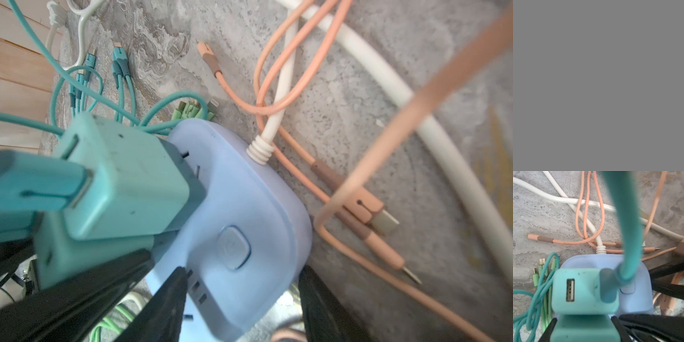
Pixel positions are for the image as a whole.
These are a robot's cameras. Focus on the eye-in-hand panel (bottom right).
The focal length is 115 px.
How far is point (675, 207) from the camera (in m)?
0.161
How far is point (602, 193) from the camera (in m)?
0.159
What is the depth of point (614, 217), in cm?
15.6
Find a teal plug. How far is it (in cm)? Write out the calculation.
Position in the image: (583, 335)
Edge pixels: (551, 336), (619, 336)
Span in the image = 619 - 551 = 68 px
Real span: about 3.8 cm
Depth = focal length * real span / span in the image = 115 * 3.8 / 68 = 6.4 cm
